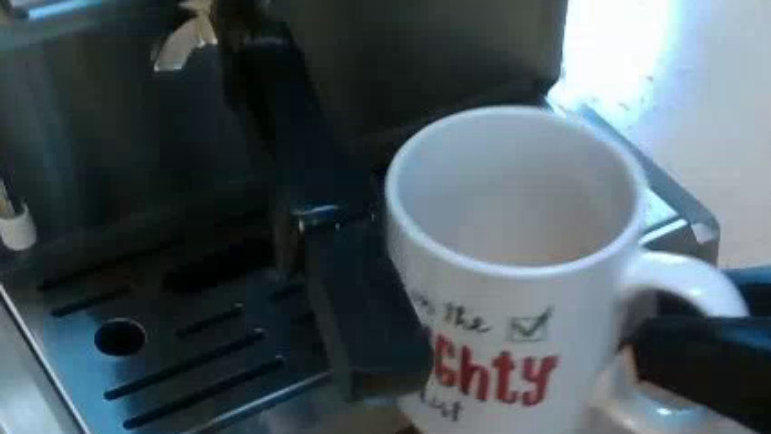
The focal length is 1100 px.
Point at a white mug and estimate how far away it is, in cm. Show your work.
Pixel: (514, 200)
Edges: (554, 114), (577, 429)
Size in the image = √((577 − 554)² + (429 − 114)²) = 316 px
True size ≈ 10.7 cm
Depth = focal length × true size ÷ size in the image = 1100 × 10.7 ÷ 316 = 37.2 cm
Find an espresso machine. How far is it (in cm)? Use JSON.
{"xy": [122, 126], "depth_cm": 41.9}
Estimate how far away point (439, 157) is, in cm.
36.9
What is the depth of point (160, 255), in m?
0.450
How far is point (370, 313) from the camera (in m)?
0.251
